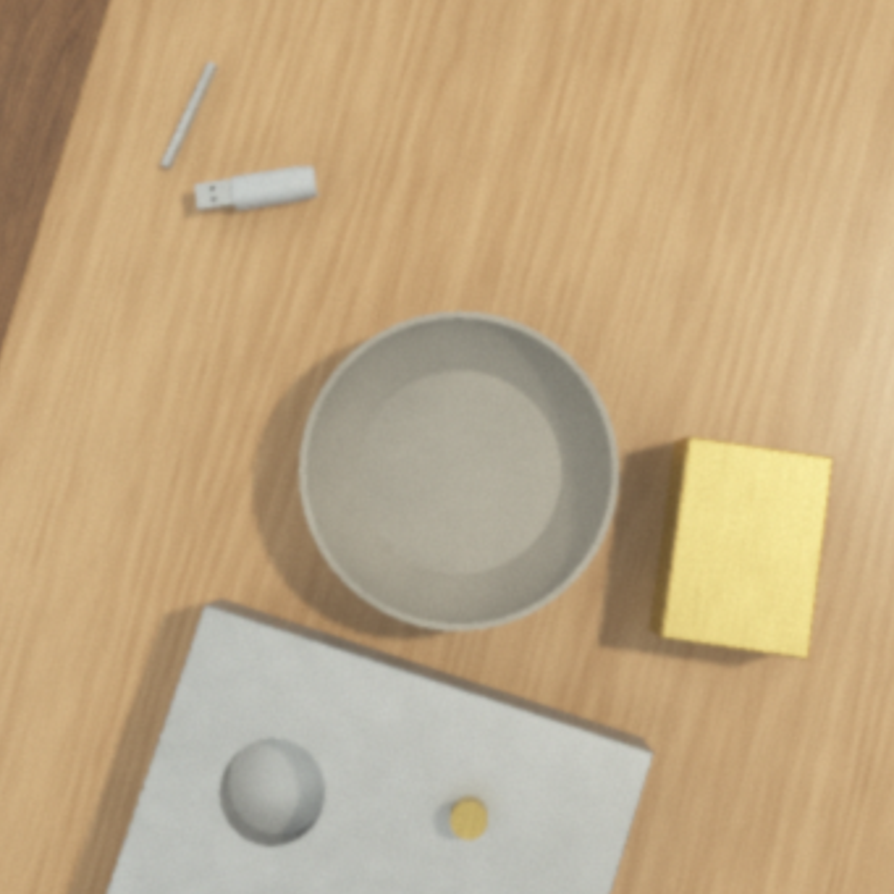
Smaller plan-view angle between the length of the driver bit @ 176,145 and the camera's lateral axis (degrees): 66
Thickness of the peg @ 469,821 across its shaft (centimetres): 1.1
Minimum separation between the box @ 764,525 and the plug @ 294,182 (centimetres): 14.0
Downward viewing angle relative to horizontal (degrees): 87
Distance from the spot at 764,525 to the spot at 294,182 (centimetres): 18.2
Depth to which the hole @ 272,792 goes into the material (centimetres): 1.4
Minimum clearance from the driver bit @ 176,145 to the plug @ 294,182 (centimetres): 1.2
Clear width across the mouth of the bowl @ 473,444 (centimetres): 9.2
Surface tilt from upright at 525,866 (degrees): 90
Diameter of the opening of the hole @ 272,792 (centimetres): 3.1
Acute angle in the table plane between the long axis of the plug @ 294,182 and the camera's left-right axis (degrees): 9
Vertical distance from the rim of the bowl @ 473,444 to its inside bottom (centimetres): 2.0
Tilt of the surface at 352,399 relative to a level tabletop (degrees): 52
